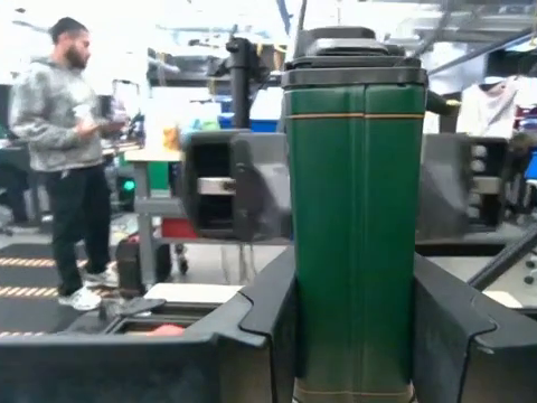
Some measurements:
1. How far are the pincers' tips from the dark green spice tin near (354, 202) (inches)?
1.4
